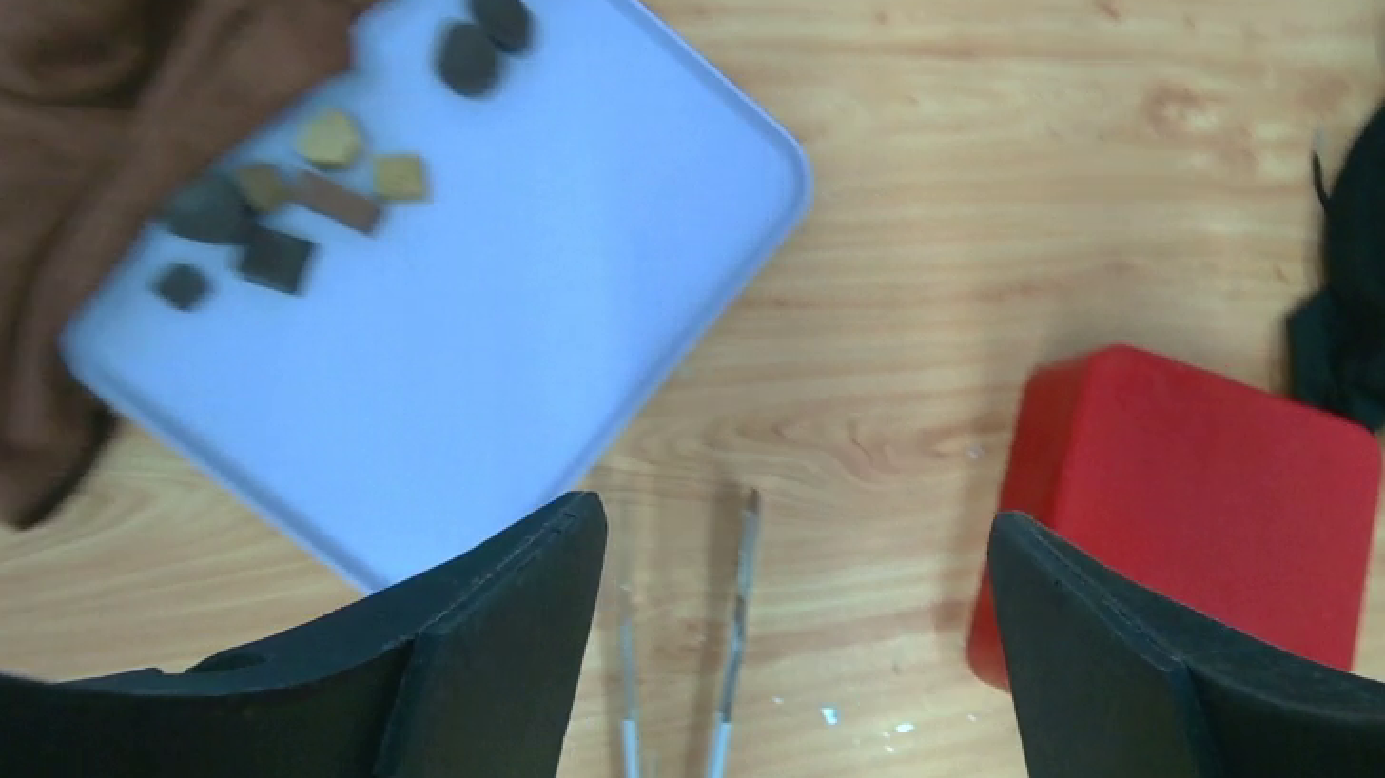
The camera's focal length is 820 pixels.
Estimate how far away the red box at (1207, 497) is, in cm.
42.0
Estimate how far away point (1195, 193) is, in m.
0.503
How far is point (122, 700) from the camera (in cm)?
4.6
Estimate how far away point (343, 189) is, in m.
0.386
